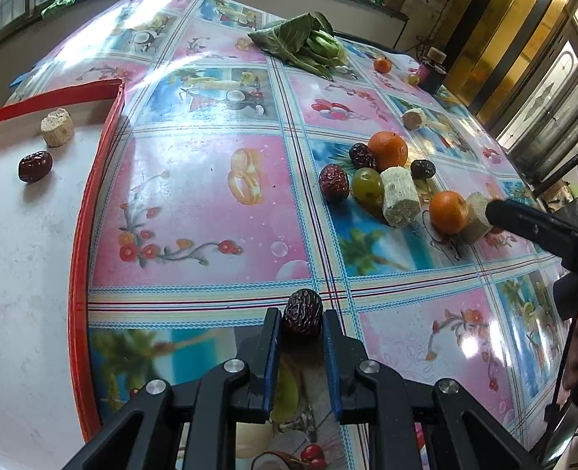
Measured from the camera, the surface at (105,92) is 16.6 cm away.
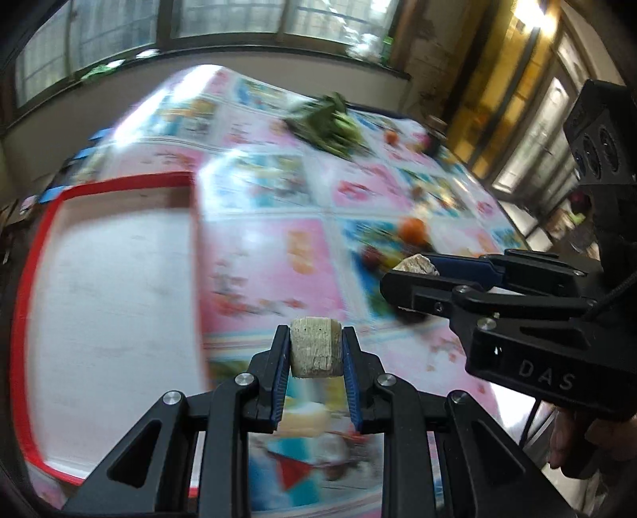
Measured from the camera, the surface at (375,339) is 20.4 cm away.
